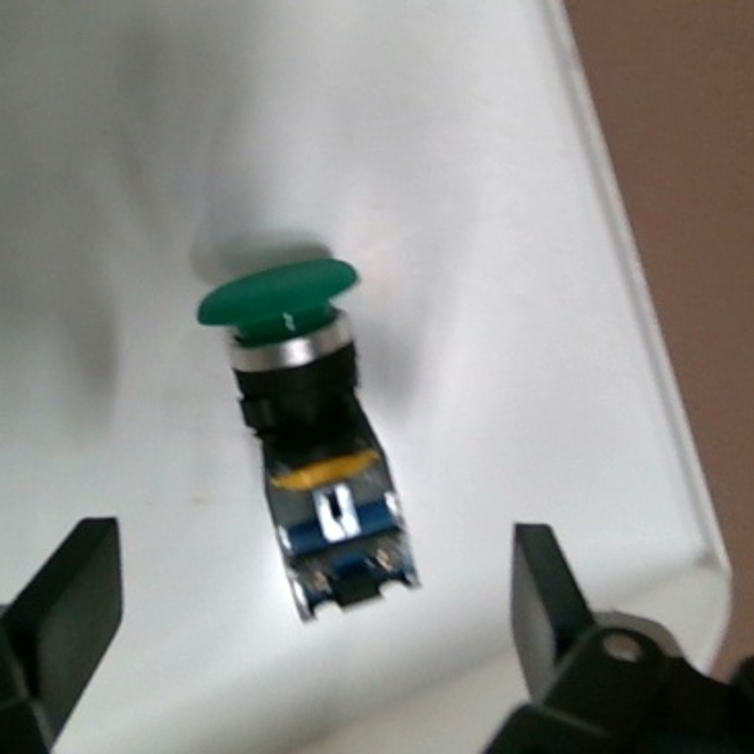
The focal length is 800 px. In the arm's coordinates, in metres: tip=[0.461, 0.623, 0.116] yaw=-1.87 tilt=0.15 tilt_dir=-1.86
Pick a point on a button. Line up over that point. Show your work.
Button: at (305, 442)
Going straight down, the gripper lands at: (308, 480)
Offset right in the picture ≈ 0.000 m
Offset up in the picture ≈ 0.008 m
Picture right, in the arm's axes = (cos(yaw), sin(yaw)) = (cos(-1.87), sin(-1.87)) = (-0.295, -0.956)
Picture up, in the arm's axes = (-sin(yaw), cos(yaw)) = (0.956, -0.295)
Move = offset right × picture right + offset up × picture up = 0.000 × (-0.295, -0.956) + 0.008 × (0.956, -0.295) = (0.008, -0.002) m
New position = tip + move = (0.461, 0.623) + (0.008, -0.002) = (0.469, 0.621) m
Length of the move = √(0.008² + (-0.002)²) = 0.008 m
Lined up before the move (within 0.02 m)? 0.008 < 0.02, so yes
